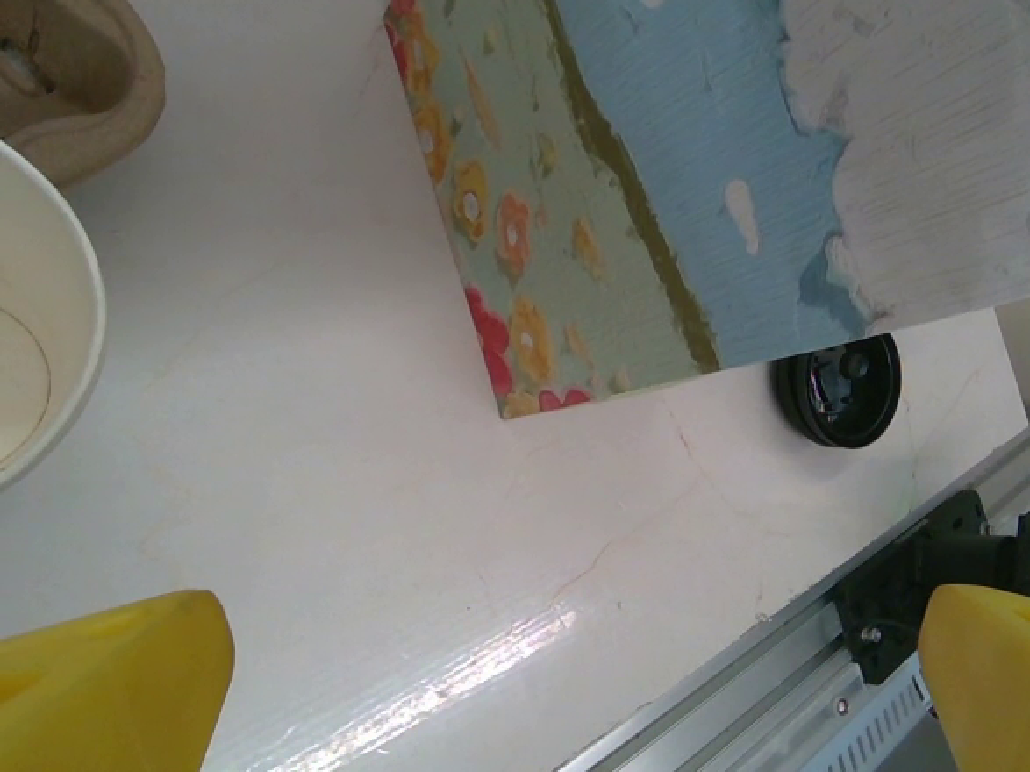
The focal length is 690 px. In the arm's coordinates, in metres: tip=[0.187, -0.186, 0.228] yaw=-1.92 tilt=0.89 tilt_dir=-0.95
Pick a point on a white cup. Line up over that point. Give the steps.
White cup: pixel (53, 293)
Where the gripper would land: (258, 570)
Offset right in the picture ≈ -0.073 m
Offset up in the picture ≈ 0.074 m
Picture right, in the arm's axes = (cos(yaw), sin(yaw)) = (cos(-1.92), sin(-1.92)) = (-0.342, -0.940)
Picture up, in the arm's axes = (-sin(yaw), cos(yaw)) = (0.940, -0.342)
Move = offset right × picture right + offset up × picture up = -0.073 × (-0.342, -0.940) + 0.074 × (0.940, -0.342) = (0.095, 0.043) m
New position = tip + move = (0.187, -0.186) + (0.095, 0.043) = (0.282, -0.143) m
Distance to move = √(0.095² + 0.043²) = 0.104 m
Already lined up (within 0.02 m)? 0.104 ≥ 0.02, so no
